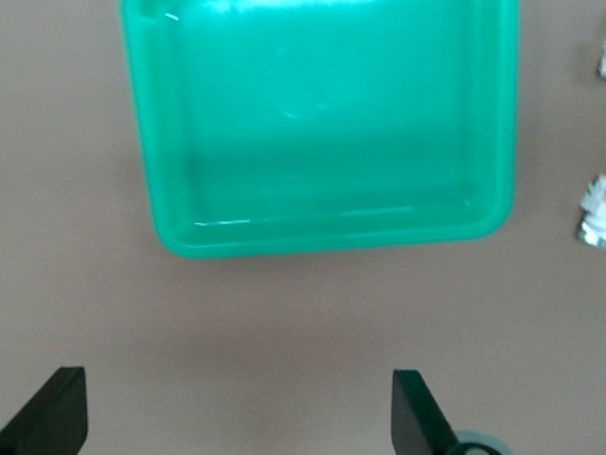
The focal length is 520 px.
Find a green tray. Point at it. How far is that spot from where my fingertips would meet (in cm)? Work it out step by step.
Where the fingertips would meet: pixel (241, 381), depth ≈ 16.4 cm
Green tray: pixel (322, 98), depth ≈ 48.4 cm
Ahead = object depth − fingertip depth = 48.4 − 16.4 = 32.0 cm
Right of the fingertips ≈ 5.6 cm
Down from the fingertips ≈ -14.2 cm
Distance = √(ahead² + right² + down²) = √(32.0² + 5.6² + (-14.2)²) = 35.5 cm
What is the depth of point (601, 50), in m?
0.465
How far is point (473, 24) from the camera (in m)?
0.460
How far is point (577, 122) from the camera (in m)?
0.484
